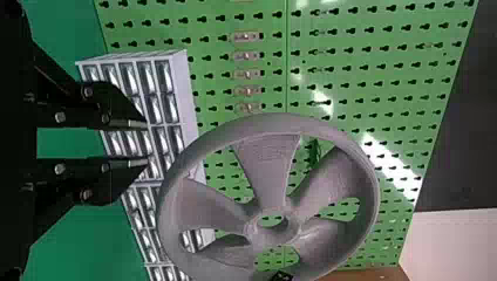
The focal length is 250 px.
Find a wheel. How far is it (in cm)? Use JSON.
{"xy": [261, 136], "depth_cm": 26.0}
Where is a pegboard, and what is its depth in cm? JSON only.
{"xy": [354, 63], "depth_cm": 71.3}
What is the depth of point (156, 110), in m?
0.61
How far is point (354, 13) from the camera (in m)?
0.66
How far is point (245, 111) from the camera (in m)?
0.78
